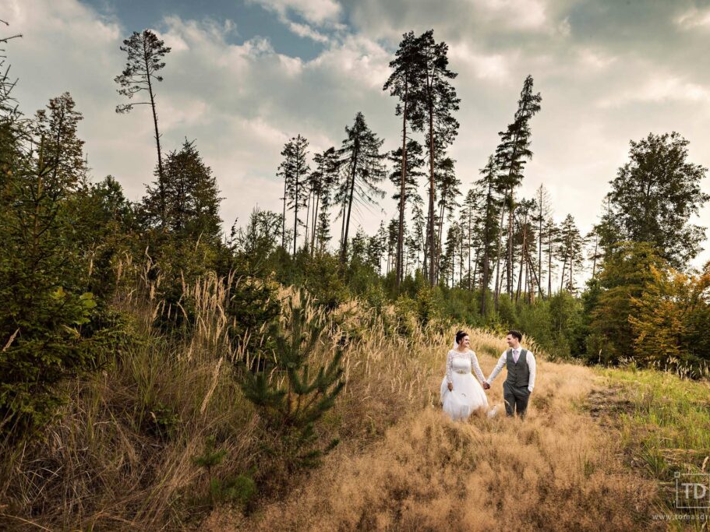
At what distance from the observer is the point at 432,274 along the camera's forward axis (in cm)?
2259

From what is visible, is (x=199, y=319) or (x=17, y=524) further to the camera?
(x=199, y=319)

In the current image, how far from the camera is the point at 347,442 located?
174 inches

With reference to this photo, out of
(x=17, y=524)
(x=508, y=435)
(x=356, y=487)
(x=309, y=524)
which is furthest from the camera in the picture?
(x=508, y=435)

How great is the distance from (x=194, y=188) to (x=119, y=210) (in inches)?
584

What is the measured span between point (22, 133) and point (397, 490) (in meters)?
4.70

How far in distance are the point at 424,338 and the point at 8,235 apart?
10.8 metres

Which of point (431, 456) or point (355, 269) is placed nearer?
point (431, 456)

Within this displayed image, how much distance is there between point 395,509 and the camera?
3151 millimetres

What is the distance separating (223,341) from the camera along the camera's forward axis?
4553 mm

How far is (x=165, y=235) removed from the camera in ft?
23.3

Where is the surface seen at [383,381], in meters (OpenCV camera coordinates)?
(0.54, 2.25, 6.61)

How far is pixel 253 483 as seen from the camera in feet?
9.48

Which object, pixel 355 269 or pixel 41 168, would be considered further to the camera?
pixel 355 269

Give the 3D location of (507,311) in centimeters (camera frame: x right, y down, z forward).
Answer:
(1067, 317, 2400)

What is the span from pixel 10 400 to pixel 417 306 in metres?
11.8

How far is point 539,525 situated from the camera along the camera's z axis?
3.07 meters

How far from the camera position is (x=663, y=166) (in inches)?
812

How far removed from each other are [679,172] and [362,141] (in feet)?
62.3

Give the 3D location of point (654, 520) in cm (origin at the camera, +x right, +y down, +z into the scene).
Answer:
(266, 227, 308)

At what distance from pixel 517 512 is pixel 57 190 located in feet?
16.1

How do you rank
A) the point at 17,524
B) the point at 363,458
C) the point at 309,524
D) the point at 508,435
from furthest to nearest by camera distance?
the point at 508,435, the point at 363,458, the point at 309,524, the point at 17,524

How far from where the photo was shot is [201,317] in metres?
4.51
